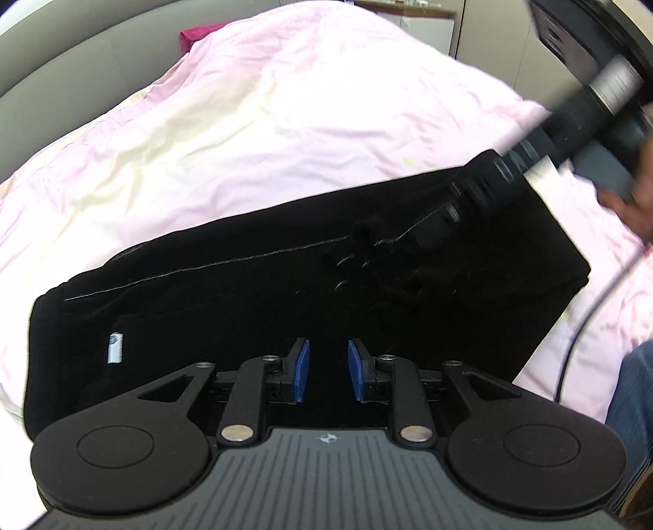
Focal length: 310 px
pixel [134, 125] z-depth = 16.2 in
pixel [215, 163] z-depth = 16.4 in
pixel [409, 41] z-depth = 28.5 in
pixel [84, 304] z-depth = 9.4 in
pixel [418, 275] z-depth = 11.3 in
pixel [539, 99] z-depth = 50.1 in
